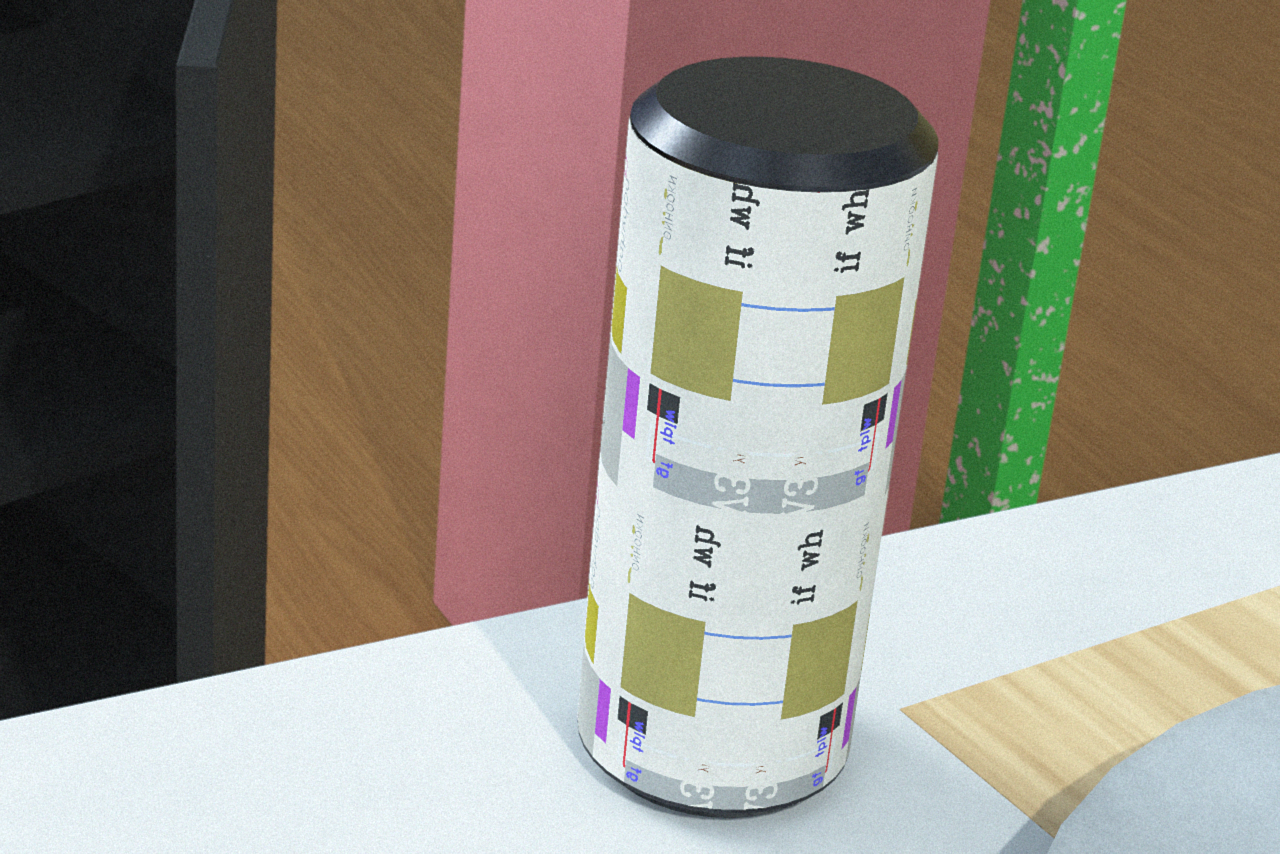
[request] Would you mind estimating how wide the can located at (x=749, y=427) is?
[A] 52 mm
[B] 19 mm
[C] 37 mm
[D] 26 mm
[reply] A
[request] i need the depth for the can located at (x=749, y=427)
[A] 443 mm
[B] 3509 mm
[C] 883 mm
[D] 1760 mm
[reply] A
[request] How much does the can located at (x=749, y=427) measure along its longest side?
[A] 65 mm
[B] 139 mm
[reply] B
